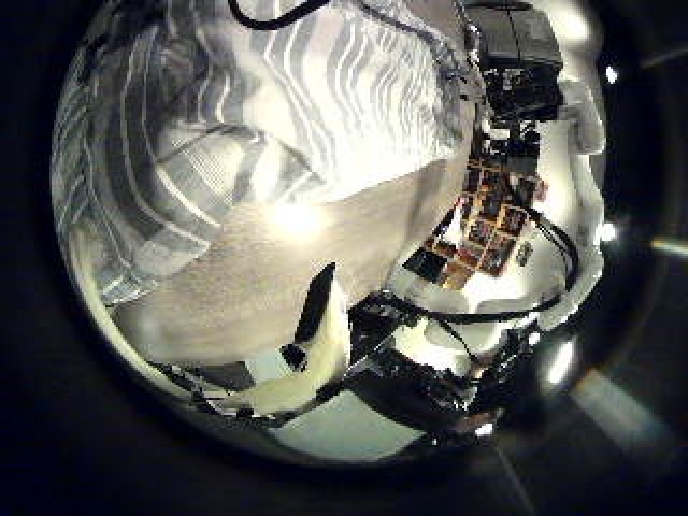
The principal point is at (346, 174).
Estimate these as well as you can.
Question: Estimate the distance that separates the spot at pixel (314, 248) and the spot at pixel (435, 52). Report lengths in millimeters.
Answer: 367 millimeters

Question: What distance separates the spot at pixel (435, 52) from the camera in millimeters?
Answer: 225 millimeters

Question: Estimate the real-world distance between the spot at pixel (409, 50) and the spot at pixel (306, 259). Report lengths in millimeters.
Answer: 296 millimeters

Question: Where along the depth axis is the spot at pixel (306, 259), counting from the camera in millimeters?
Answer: 173 millimeters

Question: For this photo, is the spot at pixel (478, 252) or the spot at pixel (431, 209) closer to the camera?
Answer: the spot at pixel (431, 209)

